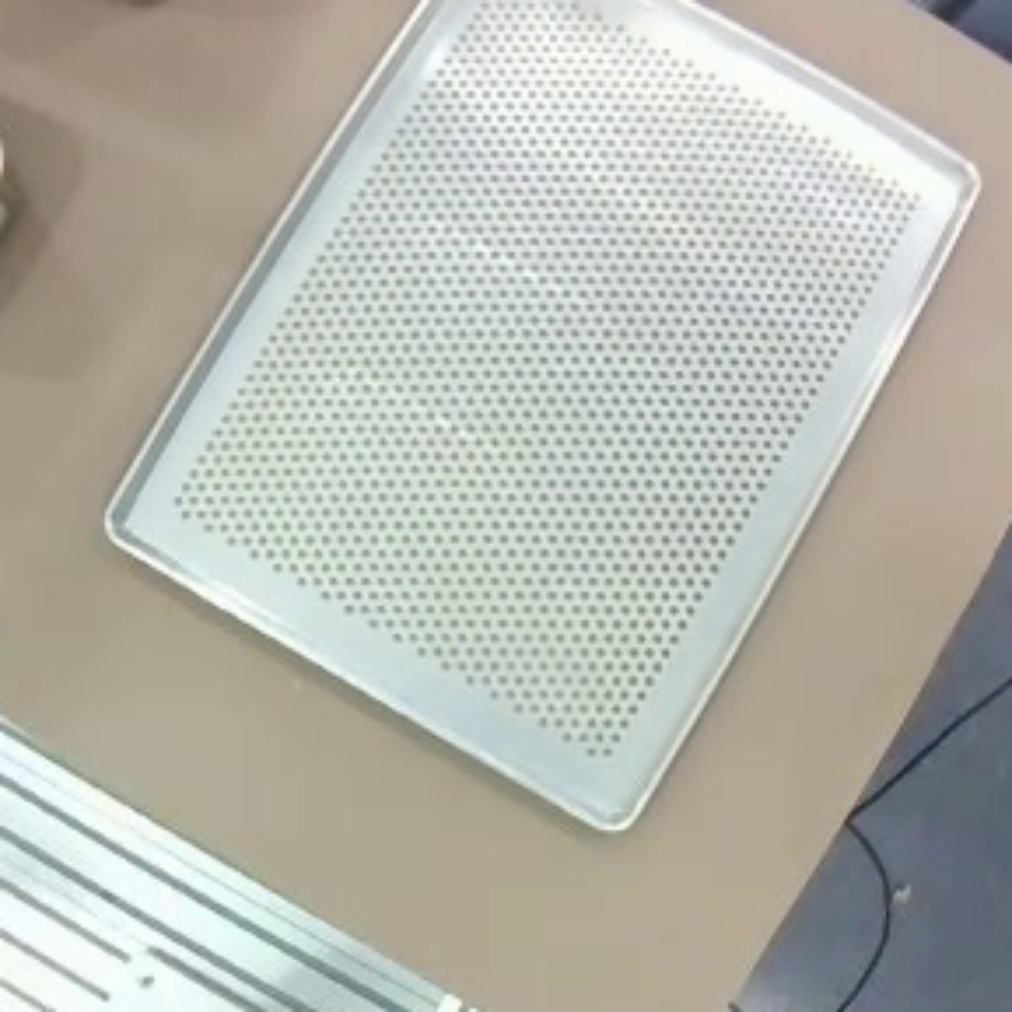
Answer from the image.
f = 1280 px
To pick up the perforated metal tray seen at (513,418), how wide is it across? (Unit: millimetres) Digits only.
308

